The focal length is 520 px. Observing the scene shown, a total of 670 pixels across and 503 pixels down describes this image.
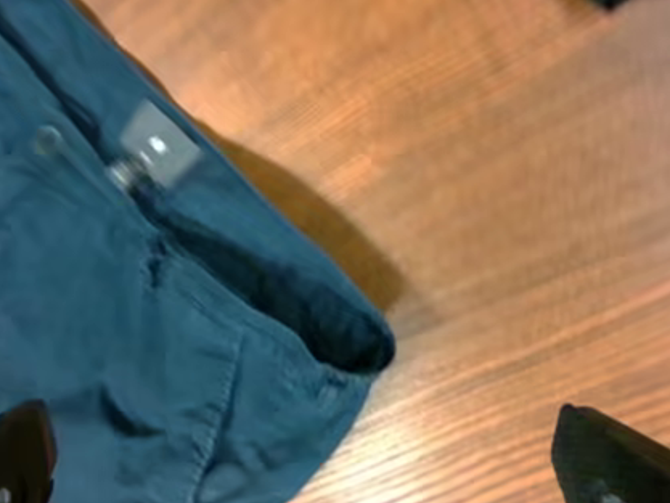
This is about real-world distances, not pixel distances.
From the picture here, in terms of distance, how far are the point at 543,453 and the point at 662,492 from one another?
247 millimetres

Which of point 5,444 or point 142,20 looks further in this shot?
point 142,20

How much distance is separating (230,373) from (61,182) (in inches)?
6.02

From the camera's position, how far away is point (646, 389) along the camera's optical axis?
0.271m

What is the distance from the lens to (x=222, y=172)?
0.280 m

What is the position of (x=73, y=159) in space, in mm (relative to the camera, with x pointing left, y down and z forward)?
(154, -54, 297)

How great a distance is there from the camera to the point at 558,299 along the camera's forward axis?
267 mm

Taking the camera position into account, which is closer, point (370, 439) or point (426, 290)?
point (426, 290)

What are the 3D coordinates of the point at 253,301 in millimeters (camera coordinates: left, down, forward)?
(47, 28, 297)

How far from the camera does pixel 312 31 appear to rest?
0.827 feet

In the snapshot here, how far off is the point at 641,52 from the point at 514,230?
0.094 meters

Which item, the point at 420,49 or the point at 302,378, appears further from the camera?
the point at 302,378

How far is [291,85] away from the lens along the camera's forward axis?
0.859ft

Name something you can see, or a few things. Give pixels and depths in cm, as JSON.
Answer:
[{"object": "pale tag", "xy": [161, 145], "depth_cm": 28.5}, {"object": "waistband button", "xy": [47, 140], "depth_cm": 29.8}]

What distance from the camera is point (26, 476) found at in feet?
0.276

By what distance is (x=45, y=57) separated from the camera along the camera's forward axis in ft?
0.925

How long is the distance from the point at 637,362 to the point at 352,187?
0.168 meters

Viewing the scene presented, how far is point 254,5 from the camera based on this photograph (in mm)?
254
